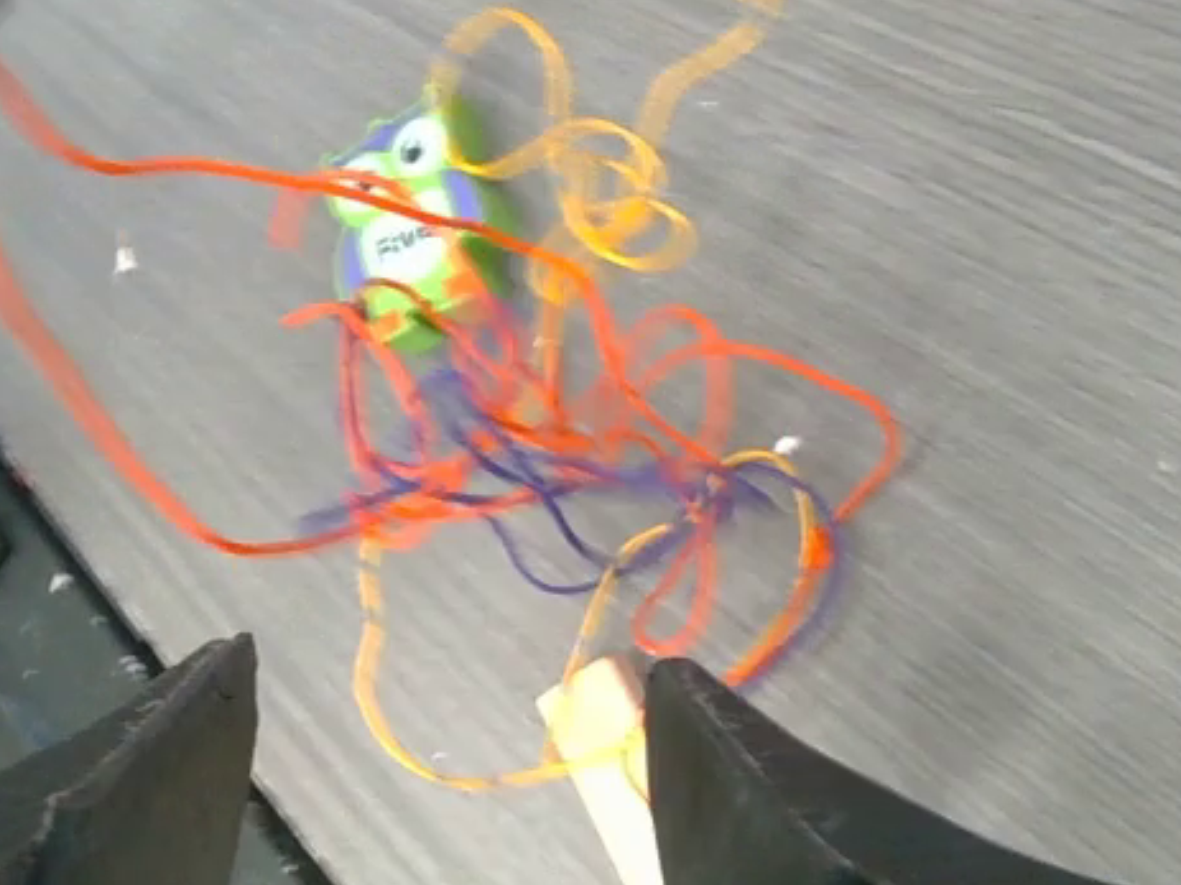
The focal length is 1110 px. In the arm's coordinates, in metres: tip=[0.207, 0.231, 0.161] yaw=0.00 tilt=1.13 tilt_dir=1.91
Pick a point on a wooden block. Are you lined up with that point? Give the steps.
Wooden block: at (593, 715)
Where the gripper would land, going straight down: (802, 684)
Offset right in the image ≈ -0.051 m
Offset up in the image ≈ -0.007 m
Image right, in the arm's axes = (cos(yaw), sin(yaw)) = (cos(0.00), sin(0.00)) = (1.000, 0.000)
Image up, in the arm's axes = (-sin(yaw), cos(yaw)) = (0.000, 1.000)
Move = offset right × image right + offset up × image up = -0.051 × (1.000, 0.000) + (-0.007) × (0.000, 1.000) = (-0.051, -0.007) m
Goal = tip + move = (0.207, 0.231) + (-0.051, -0.007) = (0.156, 0.224) m
Length of the move = √((-0.051)² + (-0.007)²) = 0.051 m
Lined up (within 0.02 m)? 0.051 ≥ 0.02, so no
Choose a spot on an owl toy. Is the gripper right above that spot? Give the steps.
Owl toy: at (442, 261)
Where the gripper would land, going straight down: (802, 684)
Offset right in the image ≈ -0.093 m
Offset up in the image ≈ 0.121 m
Image right, in the arm's axes = (cos(yaw), sin(yaw)) = (cos(0.00), sin(0.00)) = (1.000, 0.000)
Image up, in the arm's axes = (-sin(yaw), cos(yaw)) = (0.000, 1.000)
Move = offset right × image right + offset up × image up = -0.093 × (1.000, 0.000) + 0.121 × (0.000, 1.000) = (-0.093, 0.121) m
Goal = tip + move = (0.207, 0.231) + (-0.093, 0.121) = (0.114, 0.352) m
Length of the move = √((-0.093)² + 0.121²) = 0.153 m
Lined up (within 0.02 m)? 0.153 ≥ 0.02, so no
